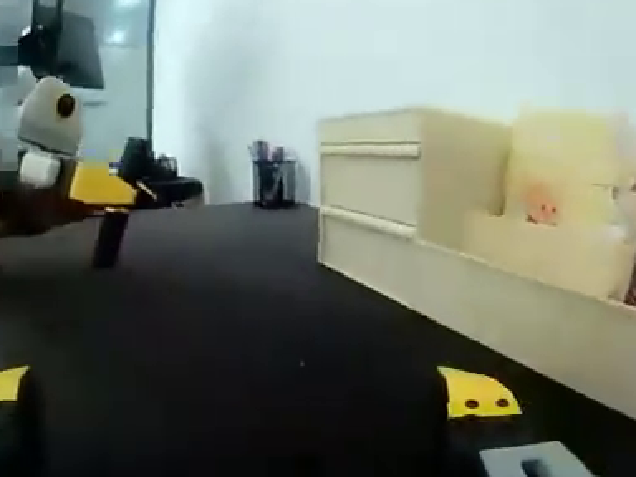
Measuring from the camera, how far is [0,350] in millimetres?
140

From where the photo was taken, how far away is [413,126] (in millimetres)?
234

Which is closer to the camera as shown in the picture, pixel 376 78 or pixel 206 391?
pixel 206 391

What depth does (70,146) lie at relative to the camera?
9.68 inches

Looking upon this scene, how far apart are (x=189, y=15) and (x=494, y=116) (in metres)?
1.511

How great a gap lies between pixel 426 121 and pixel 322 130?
0.127m

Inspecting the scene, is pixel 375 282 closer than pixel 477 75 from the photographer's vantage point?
Yes

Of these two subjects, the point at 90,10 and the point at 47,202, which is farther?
the point at 90,10

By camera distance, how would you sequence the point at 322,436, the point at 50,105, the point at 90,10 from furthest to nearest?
the point at 90,10 → the point at 50,105 → the point at 322,436

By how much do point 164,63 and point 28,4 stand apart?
5.294 feet

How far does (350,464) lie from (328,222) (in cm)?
25.0

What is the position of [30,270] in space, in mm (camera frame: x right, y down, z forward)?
(-292, 40, 273)

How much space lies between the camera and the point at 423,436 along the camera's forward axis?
0.433 feet

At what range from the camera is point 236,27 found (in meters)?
0.930

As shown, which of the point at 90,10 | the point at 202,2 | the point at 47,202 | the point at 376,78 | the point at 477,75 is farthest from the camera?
the point at 90,10

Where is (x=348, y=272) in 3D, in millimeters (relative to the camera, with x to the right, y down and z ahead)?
(29, 32, 327)

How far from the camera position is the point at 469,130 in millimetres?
259

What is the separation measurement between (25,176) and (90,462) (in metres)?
0.199

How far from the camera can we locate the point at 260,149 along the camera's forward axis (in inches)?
27.47

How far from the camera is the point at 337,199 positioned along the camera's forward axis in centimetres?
33.2

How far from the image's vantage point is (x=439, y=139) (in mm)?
239

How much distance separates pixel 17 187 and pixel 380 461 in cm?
30.6

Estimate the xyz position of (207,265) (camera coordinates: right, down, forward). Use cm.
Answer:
(-11.2, 2.9, 34.6)
